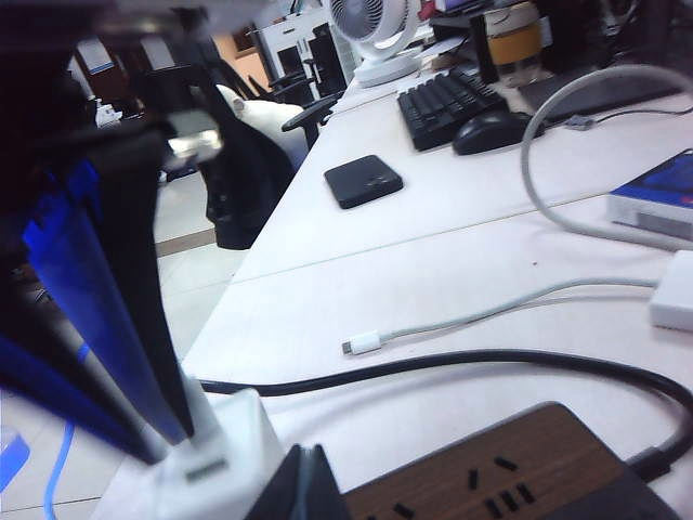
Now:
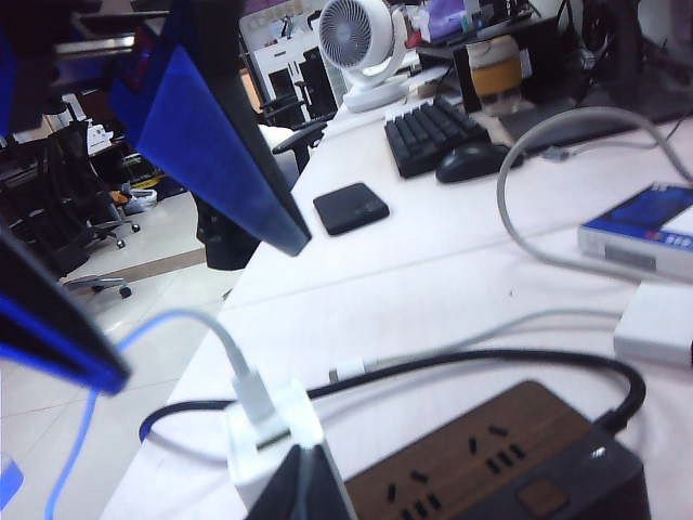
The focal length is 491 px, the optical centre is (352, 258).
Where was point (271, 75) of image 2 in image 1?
[280, 53]
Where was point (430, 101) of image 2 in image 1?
[445, 72]
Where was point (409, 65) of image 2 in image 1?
[422, 38]
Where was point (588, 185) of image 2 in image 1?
[615, 153]
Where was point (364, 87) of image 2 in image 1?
[375, 60]
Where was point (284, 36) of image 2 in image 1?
[293, 13]
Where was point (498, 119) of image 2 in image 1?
[517, 89]
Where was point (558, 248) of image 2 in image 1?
[585, 217]
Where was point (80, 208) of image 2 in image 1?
hidden
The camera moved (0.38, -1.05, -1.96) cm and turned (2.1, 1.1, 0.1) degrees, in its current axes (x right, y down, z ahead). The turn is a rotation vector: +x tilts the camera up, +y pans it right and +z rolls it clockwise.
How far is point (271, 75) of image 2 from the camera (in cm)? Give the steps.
In image 1: (280, 53)
Lens distortion: small
With the camera's turn undone = (280, 53) rotated by (-2.1, -1.1, -0.1) degrees = (271, 73)
Shift in y = 73 - 75 = -2 px, too small to triangulate
Depth by eye ≈ 573.3 cm
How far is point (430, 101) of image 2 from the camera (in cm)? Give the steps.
In image 1: (445, 72)
Lens distortion: small
With the camera's turn undone = (445, 72) rotated by (-2.1, -1.1, -0.1) degrees = (434, 93)
Shift in y = 93 - 101 = -8 px, too small to triangulate
Depth by eye ≈ 122.8 cm
